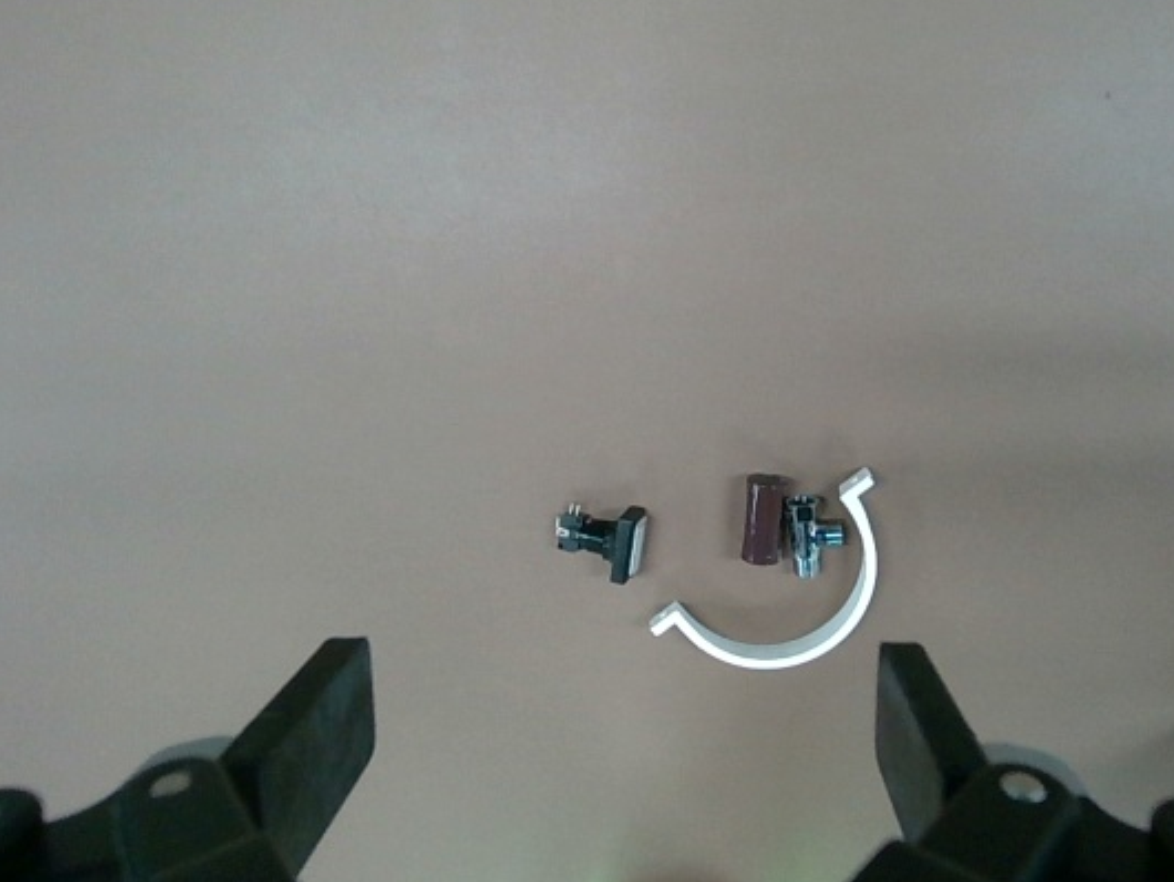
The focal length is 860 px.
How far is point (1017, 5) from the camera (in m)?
0.573
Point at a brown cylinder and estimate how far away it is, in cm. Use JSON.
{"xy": [767, 490], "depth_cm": 61.1}
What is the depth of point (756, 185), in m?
0.602
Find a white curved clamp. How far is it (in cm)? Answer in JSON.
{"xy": [756, 657], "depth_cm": 63.9}
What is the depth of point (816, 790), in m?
0.669
